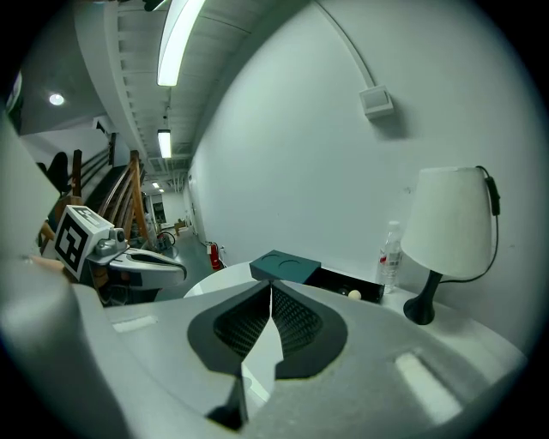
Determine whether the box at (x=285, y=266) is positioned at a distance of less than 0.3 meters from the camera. No
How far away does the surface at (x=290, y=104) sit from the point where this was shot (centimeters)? 48.1 centimeters
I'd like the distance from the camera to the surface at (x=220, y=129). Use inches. 44.7 inches
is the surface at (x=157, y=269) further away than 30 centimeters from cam No
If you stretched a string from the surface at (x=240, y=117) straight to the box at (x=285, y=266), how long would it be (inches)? 40.5 inches
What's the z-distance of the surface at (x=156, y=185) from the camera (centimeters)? 365.4 centimeters
